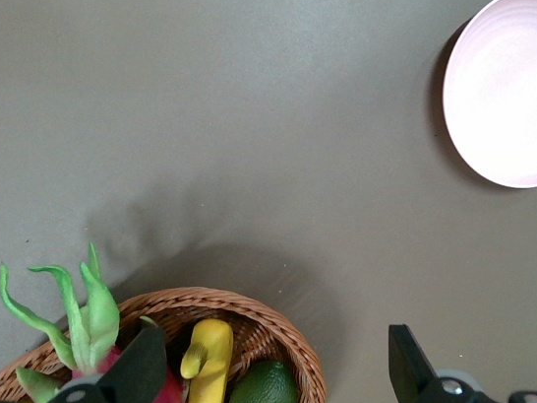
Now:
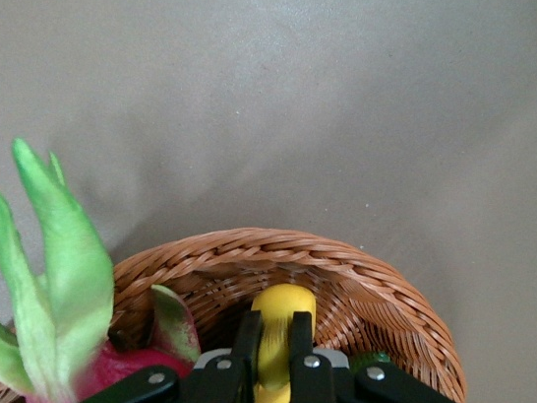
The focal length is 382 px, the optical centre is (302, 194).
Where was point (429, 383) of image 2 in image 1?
[305, 382]
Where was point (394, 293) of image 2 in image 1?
[281, 329]
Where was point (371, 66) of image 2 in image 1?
[291, 178]
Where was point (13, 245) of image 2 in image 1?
[71, 296]
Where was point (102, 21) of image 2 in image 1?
[122, 149]
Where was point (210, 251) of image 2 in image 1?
[174, 299]
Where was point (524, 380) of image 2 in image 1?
hidden
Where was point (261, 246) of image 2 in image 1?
[203, 298]
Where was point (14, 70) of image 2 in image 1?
[69, 176]
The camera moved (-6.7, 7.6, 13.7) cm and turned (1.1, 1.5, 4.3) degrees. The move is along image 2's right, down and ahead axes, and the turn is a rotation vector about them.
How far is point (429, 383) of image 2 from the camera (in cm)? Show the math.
Same point in image 1: (305, 382)
Lens distortion: small
Corrected for the turn = (305, 382) rotated by (-1.1, -1.5, -4.3) degrees = (309, 391)
Parallax in x = 309 − 429 = -120 px
Pixels from centre = 309 − 302 = 7 px
Depth = (focal length × move right − pixels from centre × move ahead) / parallax = (382 × (-6.7) − 7 × 13.7) / (-120) = (-2559.4 − 95.9) / (-120) = -2655.3 / (-120) = 22.1 cm
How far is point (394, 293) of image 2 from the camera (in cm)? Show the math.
Same point in image 1: (281, 329)
Lens distortion: small
Corrected for the turn = (281, 329) rotated by (-1.1, -1.5, -4.3) degrees = (281, 339)
Parallax in x = 281 − 394 = -113 px
Pixels from centre = 281 − 302 = -21 px
Depth = (focal length × move right − pixels from centre × move ahead) / parallax = (382 × (-6.7) − (-21) × 13.7) / (-113) = (-2559.4 − (-287.7)) / (-113) = -2271.7 / (-113) = 20.1 cm
